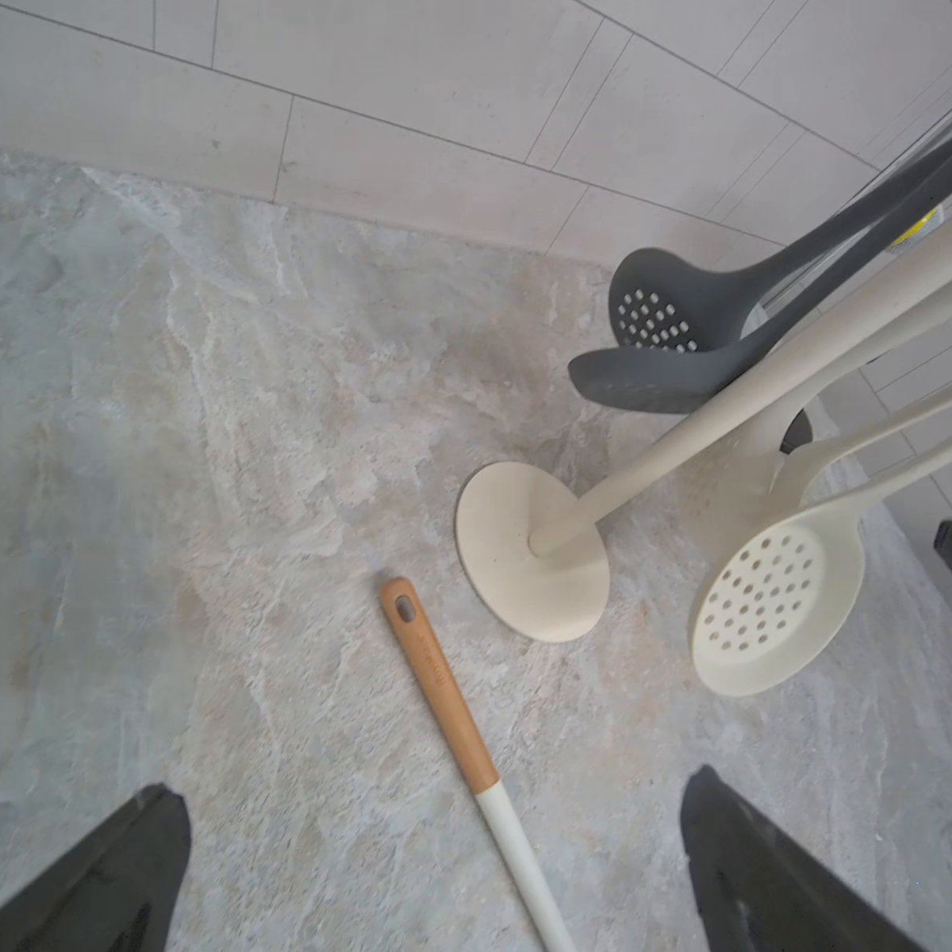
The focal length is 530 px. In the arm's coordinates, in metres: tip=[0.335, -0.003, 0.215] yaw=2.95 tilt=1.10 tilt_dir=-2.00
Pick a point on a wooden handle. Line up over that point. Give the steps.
Wooden handle: at (399, 596)
Where the gripper would land: (254, 843)
Error right in the image ≈ 0.061 m
Error up in the image ≈ 0.119 m
Image right, in the arm's axes = (cos(yaw), sin(yaw)) = (cos(2.95), sin(2.95)) = (-0.982, 0.190)
Image up, in the arm's axes = (-sin(yaw), cos(yaw)) = (-0.190, -0.982)
Move = error right × image right + error up × image up = 0.061 × (-0.982, 0.190) + 0.119 × (-0.190, -0.982) = (-0.083, -0.105) m
Target = tip + move = (0.335, -0.003) + (-0.083, -0.105) = (0.252, -0.108) m
Length of the move = √((-0.083)² + (-0.105)²) = 0.134 m
Lined up before the move (within 0.02 m)? 0.134 ≥ 0.02, so no
